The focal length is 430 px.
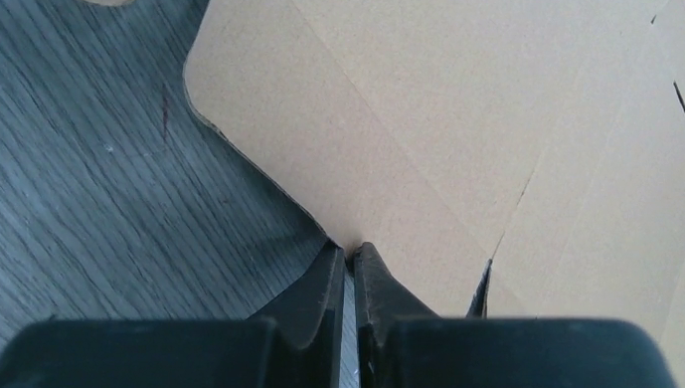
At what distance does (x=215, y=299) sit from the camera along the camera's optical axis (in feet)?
0.45

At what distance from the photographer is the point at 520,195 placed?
226mm

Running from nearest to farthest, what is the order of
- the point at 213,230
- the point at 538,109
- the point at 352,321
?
the point at 213,230 → the point at 352,321 → the point at 538,109

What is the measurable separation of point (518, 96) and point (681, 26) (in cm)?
23.0

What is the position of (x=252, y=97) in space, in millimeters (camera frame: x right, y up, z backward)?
(-29, 31, -140)

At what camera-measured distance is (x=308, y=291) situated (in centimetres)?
9.6

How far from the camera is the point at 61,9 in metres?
0.11

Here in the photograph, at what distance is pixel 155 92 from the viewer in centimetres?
12.6

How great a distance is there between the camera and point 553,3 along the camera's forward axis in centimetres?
23.7

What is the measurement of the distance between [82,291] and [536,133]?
0.721 feet

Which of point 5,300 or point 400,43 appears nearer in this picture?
point 5,300

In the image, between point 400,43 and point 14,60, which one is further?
point 400,43

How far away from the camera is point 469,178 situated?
0.667 feet

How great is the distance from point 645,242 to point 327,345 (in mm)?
329

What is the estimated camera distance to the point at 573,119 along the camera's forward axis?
25.3 cm

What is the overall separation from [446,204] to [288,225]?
0.08 meters

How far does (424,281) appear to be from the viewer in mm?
188

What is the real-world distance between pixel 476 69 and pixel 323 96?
0.292 ft

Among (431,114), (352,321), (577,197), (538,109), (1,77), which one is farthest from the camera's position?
(577,197)

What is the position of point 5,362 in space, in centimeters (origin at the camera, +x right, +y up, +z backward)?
(-2.5, -1.3, -3.3)

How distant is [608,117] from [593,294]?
0.383 ft

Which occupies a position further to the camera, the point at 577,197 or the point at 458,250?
the point at 577,197

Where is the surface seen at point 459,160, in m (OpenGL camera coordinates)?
(0.055, 0.015, -0.199)
